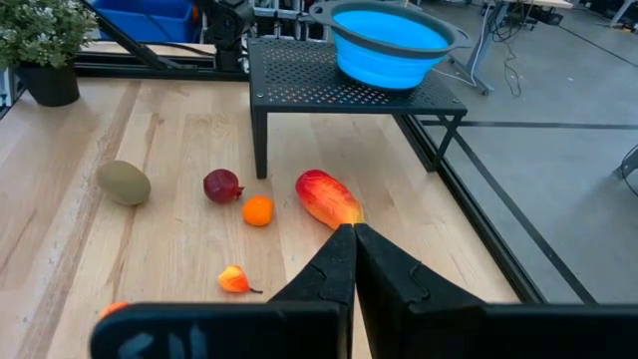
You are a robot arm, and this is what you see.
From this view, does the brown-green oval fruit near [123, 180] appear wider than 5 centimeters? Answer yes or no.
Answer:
yes
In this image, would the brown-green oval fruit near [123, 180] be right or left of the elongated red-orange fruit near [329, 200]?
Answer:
left
